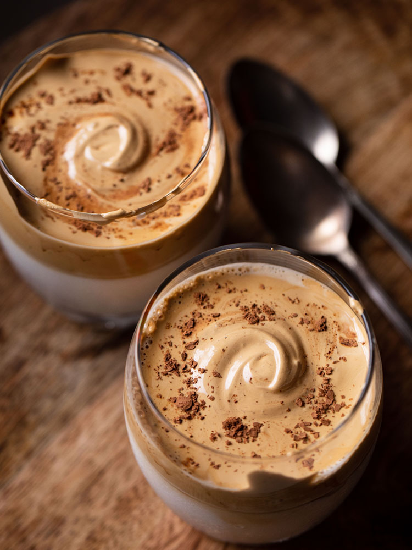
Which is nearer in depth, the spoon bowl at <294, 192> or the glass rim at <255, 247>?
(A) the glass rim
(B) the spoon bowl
A
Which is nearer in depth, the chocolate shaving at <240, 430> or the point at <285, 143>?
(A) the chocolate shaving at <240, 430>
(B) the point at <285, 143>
A
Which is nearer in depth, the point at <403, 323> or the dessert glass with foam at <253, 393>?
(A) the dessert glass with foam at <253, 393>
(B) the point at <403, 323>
A
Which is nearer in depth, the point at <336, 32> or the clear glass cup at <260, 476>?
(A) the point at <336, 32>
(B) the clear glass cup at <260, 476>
B
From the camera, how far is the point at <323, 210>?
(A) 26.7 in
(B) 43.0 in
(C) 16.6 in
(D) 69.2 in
C
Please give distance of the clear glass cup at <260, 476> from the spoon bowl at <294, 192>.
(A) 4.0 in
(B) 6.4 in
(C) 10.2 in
B
